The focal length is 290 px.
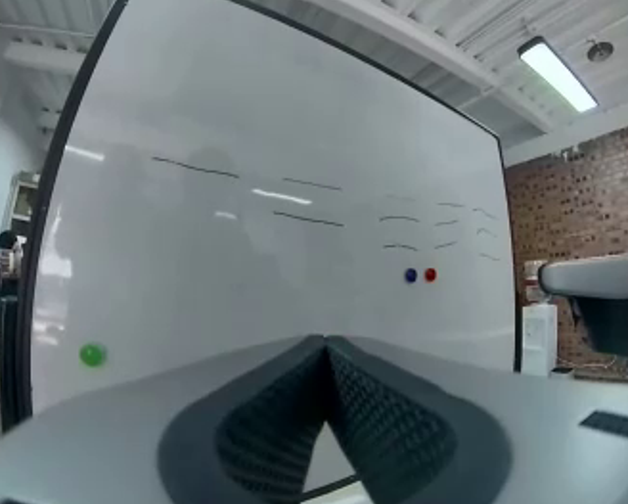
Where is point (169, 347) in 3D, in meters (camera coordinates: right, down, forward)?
(-0.194, 0.135, 0.375)

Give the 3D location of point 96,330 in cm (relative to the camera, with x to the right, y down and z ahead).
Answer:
(-27.6, 11.2, 32.9)

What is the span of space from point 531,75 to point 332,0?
2.148 meters

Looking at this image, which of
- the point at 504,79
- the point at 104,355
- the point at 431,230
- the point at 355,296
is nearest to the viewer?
the point at 104,355

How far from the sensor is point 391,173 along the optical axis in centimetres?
61.1

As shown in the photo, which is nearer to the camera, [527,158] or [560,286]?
[560,286]

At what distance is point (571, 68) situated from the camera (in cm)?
139.5

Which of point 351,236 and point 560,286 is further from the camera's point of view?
point 351,236

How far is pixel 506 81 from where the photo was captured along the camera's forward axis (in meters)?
2.191

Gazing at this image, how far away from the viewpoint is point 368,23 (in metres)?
1.541

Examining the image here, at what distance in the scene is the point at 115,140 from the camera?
0.340 m

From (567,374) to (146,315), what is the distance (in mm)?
3700

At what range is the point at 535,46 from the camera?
4.136 feet

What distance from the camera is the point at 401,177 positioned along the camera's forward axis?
62.9 cm

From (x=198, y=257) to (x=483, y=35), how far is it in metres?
2.632

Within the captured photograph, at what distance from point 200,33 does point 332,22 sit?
1.907 m

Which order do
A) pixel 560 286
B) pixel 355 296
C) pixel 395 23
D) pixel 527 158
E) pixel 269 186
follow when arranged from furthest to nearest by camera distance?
pixel 527 158
pixel 395 23
pixel 355 296
pixel 269 186
pixel 560 286

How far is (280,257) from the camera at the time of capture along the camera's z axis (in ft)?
1.529

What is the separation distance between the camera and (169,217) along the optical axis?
1.249 ft

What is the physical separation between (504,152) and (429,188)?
11.622 feet

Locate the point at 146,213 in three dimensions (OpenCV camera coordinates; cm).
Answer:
(-23.0, -4.5, 36.5)

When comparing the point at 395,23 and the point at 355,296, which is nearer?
the point at 355,296

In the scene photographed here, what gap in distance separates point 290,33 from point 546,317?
340.7 cm
